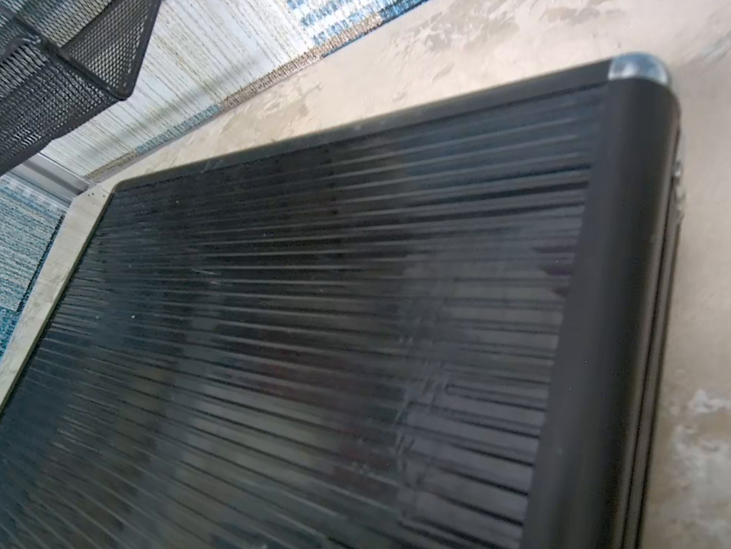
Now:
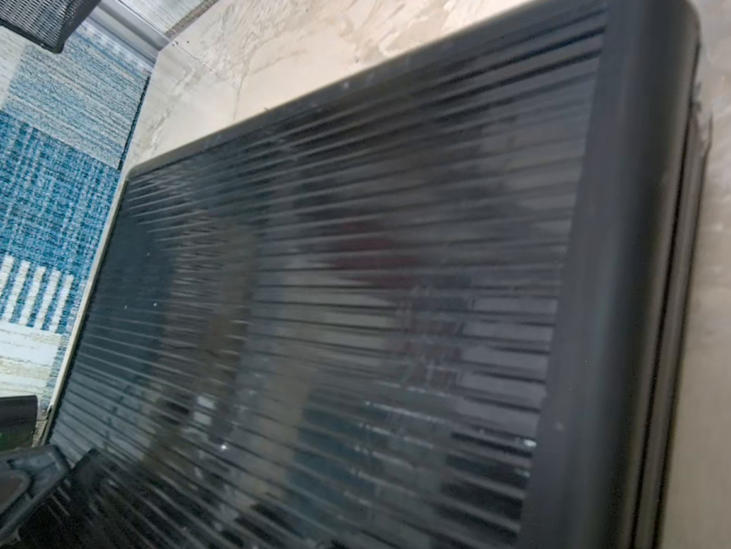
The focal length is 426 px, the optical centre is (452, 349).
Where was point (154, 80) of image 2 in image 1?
[68, 219]
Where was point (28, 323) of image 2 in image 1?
out of view
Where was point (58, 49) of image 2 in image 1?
out of view
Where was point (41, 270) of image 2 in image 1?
out of view
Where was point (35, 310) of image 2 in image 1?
out of view
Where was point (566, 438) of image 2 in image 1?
moved
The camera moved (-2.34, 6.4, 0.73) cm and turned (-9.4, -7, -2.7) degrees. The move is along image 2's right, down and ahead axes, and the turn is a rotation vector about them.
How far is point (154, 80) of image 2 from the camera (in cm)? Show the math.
In image 1: (68, 219)
Lens distortion: small, but non-square pixels can throw off triangulation
Estimated depth ≈ 50.3 cm
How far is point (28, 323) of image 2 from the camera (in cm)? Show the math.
In image 1: out of view, so can't triangulate
Estimated depth ≈ 49.8 cm
